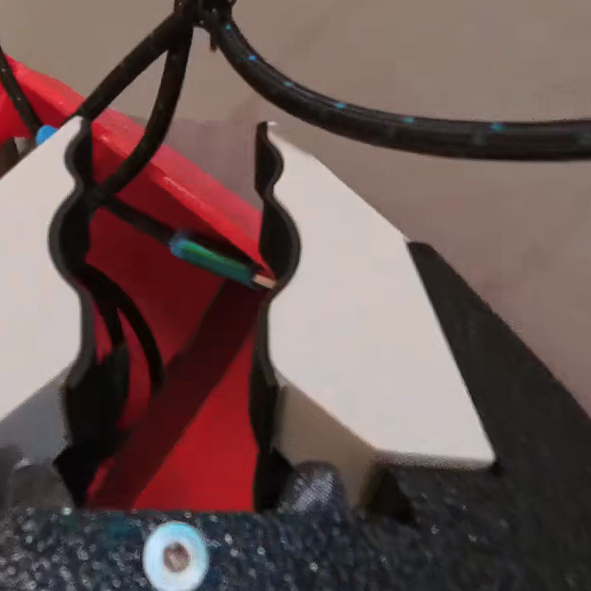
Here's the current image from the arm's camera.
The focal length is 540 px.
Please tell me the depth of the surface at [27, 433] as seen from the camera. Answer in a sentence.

The depth of the surface at [27, 433] is 6.6 cm.

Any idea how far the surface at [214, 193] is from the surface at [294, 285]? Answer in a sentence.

A string stretched from the surface at [214, 193] to the surface at [294, 285] would measure 12.4 cm.

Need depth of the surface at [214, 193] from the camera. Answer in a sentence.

Along the camera's viewing axis, the surface at [214, 193] is 20.2 cm out.

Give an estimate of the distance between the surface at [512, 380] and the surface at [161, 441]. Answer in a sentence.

The estimated distance from the surface at [161, 441] to the surface at [512, 380] is 23.1 cm.

